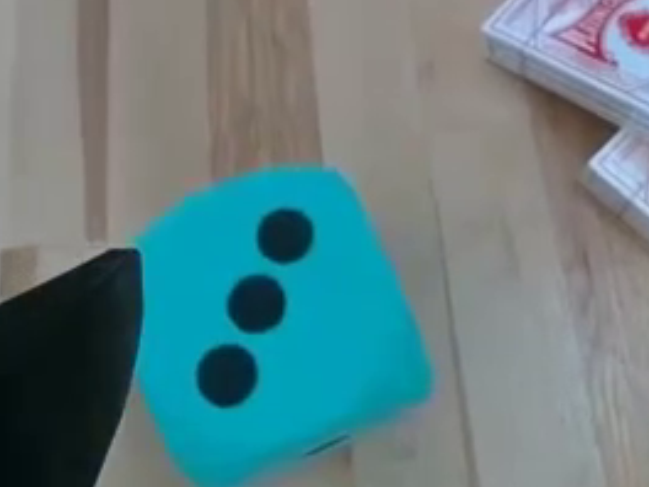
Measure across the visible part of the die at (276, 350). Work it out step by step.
Actual size ≈ 8.1 cm
Opposite edges: (205, 190), (320, 448)
Size in the image = √((320 − 205)² + (448 − 190)²) = 282 px
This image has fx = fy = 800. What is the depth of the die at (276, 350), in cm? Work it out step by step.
Distance from the camera = focal length × actual size / size in the image = 800 × 8.1 / 282 = 23.0 cm
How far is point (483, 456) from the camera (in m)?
0.284
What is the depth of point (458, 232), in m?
0.316
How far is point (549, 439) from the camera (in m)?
0.286
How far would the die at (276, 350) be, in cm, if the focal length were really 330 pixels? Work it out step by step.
Distance from the camera = focal length × actual size / size in the image = 330 × 8.1 / 282 = 9.5 cm
